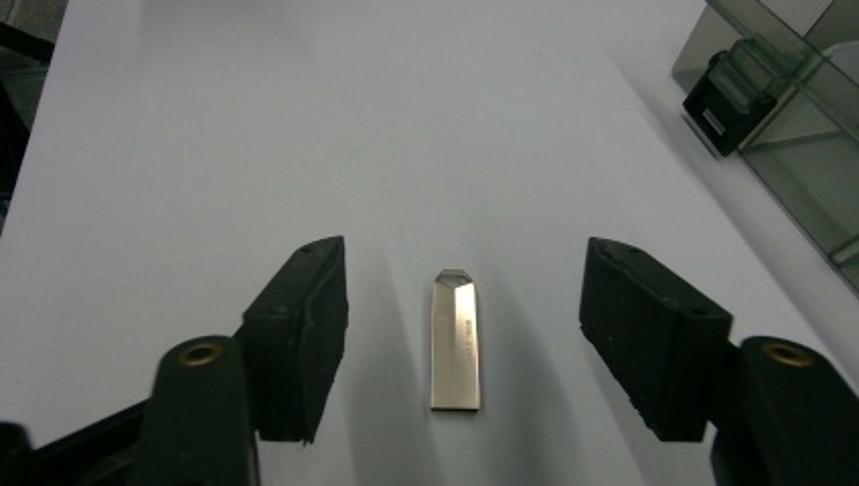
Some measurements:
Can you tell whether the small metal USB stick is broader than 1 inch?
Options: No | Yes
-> No
